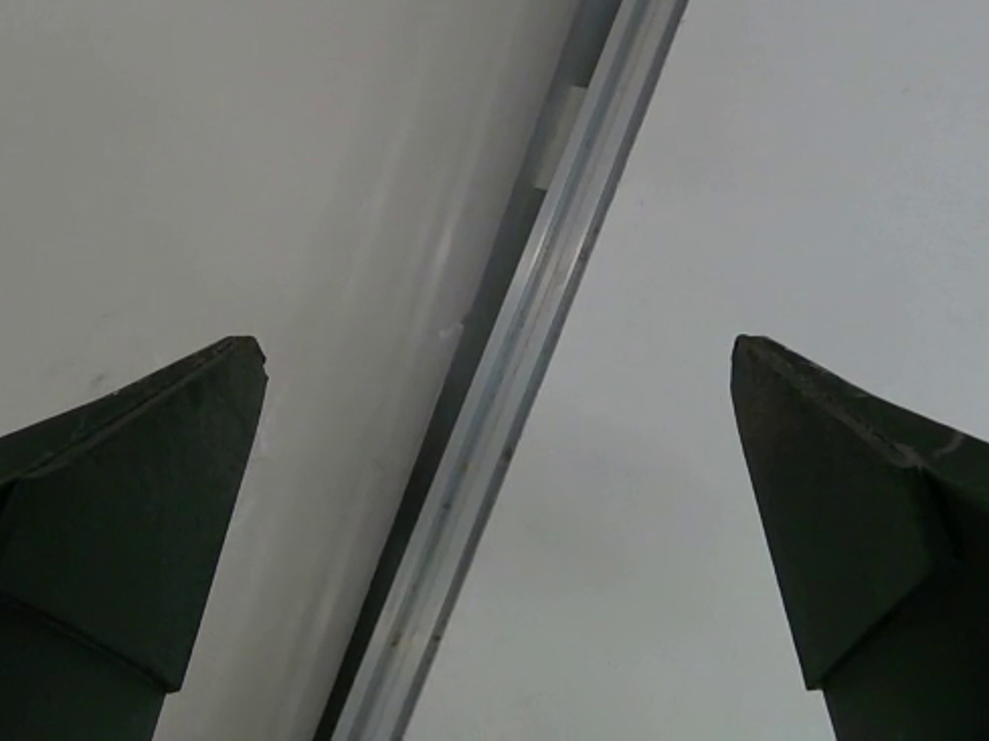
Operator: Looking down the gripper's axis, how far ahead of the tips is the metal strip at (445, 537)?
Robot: Roughly 0.09 meters ahead of the tips.
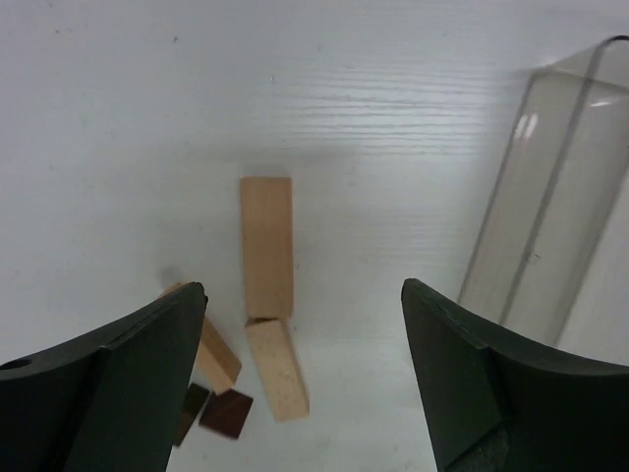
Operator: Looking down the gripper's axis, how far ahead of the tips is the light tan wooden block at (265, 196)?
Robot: Roughly 0.10 meters ahead of the tips.
